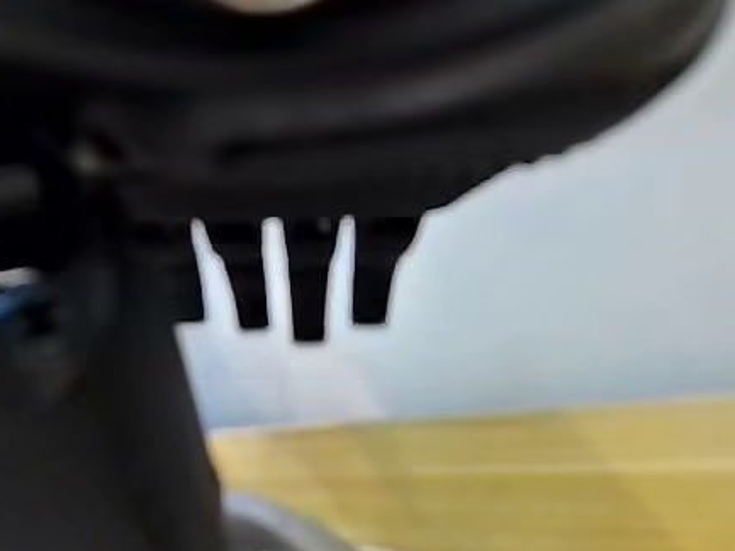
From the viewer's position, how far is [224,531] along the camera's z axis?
83 millimetres

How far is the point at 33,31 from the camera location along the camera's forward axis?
43 mm

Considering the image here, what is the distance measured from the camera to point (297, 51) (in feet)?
0.157

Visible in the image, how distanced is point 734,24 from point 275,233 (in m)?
0.166

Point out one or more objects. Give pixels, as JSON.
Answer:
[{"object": "wooden shelf", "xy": [610, 485]}]

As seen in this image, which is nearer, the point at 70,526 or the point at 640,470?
the point at 70,526

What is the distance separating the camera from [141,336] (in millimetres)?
63

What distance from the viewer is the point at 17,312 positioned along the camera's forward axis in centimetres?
5.0

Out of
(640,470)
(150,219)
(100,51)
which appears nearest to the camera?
(100,51)

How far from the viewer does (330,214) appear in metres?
0.071

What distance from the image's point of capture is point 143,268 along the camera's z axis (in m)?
0.065

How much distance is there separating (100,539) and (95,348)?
0.085 ft

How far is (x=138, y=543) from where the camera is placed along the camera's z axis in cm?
6.2

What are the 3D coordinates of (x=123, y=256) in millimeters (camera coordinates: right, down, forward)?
(-32, -2, 62)

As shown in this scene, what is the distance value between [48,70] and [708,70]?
209mm

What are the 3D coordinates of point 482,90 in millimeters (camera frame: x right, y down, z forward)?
(11, -17, 52)

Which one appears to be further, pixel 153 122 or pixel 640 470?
pixel 640 470
